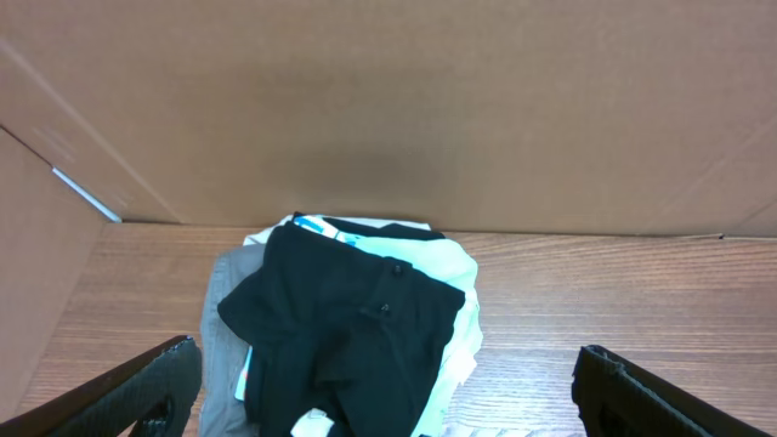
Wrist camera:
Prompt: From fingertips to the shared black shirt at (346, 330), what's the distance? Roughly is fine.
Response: 25 centimeters

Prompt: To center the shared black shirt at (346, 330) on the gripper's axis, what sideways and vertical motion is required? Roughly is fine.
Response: 4 centimeters left / 16 centimeters down

